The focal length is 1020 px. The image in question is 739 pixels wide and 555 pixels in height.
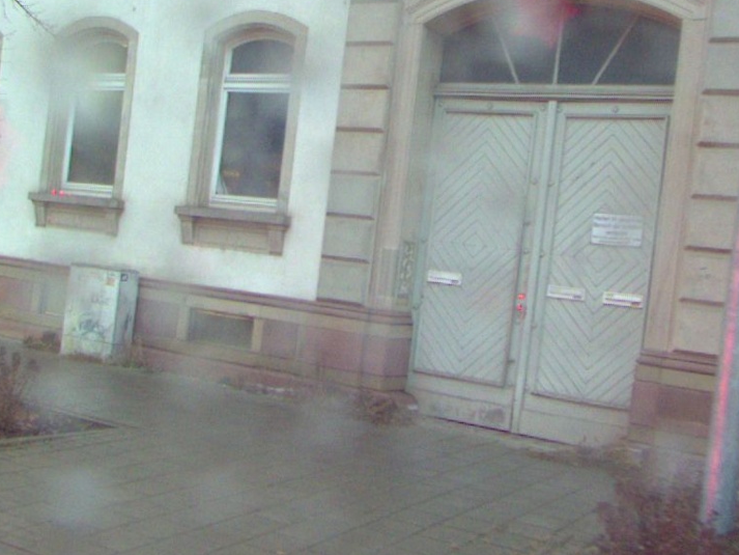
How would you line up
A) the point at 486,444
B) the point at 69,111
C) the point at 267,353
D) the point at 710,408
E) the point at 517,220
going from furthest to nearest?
the point at 69,111, the point at 267,353, the point at 517,220, the point at 486,444, the point at 710,408

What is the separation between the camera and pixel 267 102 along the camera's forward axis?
1125cm

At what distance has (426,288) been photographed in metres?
10.5

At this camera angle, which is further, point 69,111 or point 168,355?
point 69,111

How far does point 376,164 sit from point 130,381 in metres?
3.39

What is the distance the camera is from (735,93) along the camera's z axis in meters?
8.63

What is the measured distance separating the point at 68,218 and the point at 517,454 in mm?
6525

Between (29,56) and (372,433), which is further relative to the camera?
(29,56)

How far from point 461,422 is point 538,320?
1.27 metres

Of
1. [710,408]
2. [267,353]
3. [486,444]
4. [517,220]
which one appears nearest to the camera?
[710,408]

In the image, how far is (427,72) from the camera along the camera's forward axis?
10.4 m

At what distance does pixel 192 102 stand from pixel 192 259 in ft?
5.68

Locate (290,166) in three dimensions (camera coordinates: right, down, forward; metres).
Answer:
(-0.85, -1.13, 10.85)

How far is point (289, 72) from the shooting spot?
35.6 ft

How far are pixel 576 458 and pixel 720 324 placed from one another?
1.60 metres

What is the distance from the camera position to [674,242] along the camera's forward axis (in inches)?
351

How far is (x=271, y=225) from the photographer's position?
35.6 ft

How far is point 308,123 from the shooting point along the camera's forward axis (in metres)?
10.8

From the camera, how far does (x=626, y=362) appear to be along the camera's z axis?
373 inches

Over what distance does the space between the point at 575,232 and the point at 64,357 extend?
5941 millimetres

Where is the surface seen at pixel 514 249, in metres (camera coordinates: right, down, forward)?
(1.41, -0.26, 10.08)

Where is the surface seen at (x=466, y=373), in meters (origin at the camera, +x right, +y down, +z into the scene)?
(0.96, 0.93, 10.28)

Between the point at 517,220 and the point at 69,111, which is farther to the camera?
the point at 69,111
